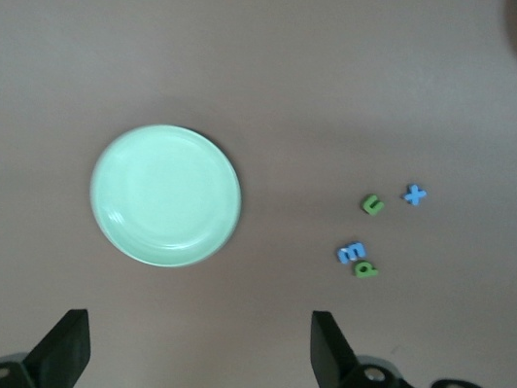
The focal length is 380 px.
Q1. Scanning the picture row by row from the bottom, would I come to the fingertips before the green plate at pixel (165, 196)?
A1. Yes.

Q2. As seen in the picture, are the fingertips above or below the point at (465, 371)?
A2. Above.

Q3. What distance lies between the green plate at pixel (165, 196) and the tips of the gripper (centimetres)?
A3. About 38.1 cm.

